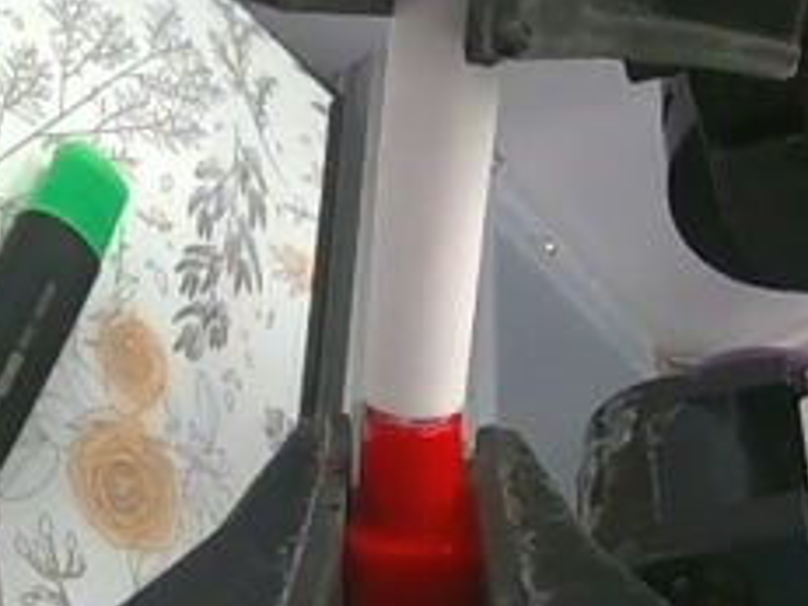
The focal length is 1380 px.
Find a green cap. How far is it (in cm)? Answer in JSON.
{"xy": [82, 194], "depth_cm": 38.2}
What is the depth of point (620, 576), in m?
0.097
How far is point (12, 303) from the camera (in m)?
0.347
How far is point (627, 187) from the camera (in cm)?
68.6
